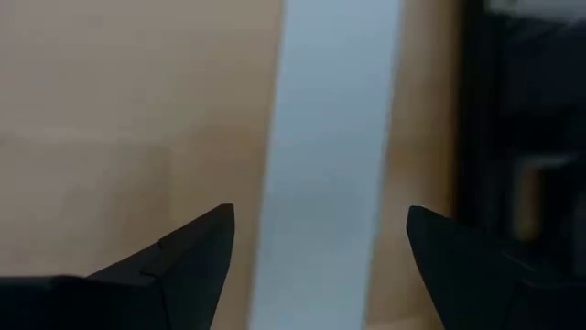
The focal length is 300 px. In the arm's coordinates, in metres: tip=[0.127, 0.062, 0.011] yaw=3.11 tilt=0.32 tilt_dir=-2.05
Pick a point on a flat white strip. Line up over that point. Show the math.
Flat white strip: at (334, 137)
Going straight down, the gripper lands at: (314, 207)
Gap right in the image ≈ 0.009 m
Gap up in the image ≈ 0.029 m
Image right, in the arm's axes = (cos(yaw), sin(yaw)) = (cos(3.11), sin(3.11)) = (-1.000, 0.032)
Image up, in the arm's axes = (-sin(yaw), cos(yaw)) = (-0.032, -1.000)
Move = gap right × image right + gap up × image up = 0.009 × (-1.000, 0.032) + 0.029 × (-0.032, -1.000) = (-0.010, -0.029) m
Goal = tip + move = (0.127, 0.062) + (-0.010, -0.029) = (0.117, 0.033) m
Length of the move = √((-0.010)² + (-0.029)²) = 0.031 m
Lined up before moving (within 0.02 m)? 0.031 ≥ 0.02, so no
